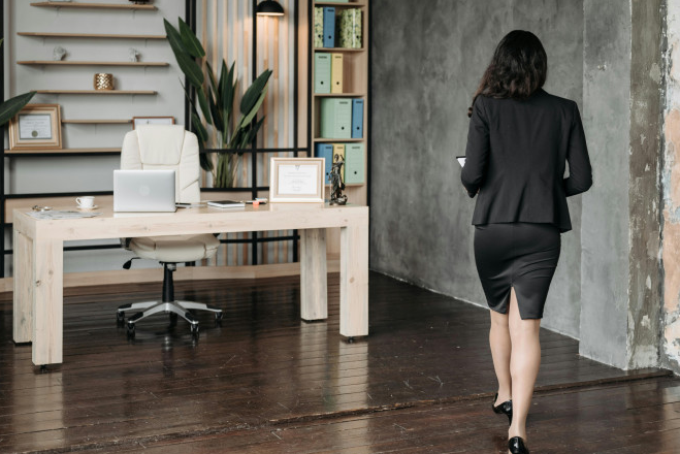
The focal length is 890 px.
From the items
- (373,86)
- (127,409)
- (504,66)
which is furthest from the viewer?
(373,86)

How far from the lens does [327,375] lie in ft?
13.9

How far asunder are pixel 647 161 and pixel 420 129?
8.17ft

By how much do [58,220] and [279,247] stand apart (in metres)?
3.15

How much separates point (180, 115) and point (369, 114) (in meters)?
1.59

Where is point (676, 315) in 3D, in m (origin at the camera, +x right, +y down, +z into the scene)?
(1.62, 0.43, 4.32)

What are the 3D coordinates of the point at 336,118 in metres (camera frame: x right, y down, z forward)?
(-0.02, -0.86, 7.04)

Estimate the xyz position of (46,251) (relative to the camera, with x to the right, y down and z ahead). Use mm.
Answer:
(-1400, 116, 4229)

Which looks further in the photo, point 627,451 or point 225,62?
point 225,62

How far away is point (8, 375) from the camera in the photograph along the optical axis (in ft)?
13.8

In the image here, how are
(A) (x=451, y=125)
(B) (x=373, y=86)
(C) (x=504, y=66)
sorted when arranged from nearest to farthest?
1. (C) (x=504, y=66)
2. (A) (x=451, y=125)
3. (B) (x=373, y=86)

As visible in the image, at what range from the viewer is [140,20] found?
6.67 metres

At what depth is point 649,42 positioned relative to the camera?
427 cm

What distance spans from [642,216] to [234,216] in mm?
2023

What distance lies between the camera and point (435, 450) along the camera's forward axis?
10.7ft

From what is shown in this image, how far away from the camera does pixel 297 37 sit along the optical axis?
23.1ft

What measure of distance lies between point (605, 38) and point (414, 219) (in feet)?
8.65

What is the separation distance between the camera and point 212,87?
6.75 metres

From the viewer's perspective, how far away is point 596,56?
14.5ft

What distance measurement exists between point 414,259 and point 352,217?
1948 mm

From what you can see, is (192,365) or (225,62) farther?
(225,62)

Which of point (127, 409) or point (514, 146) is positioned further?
point (127, 409)

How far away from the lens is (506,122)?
10.2ft
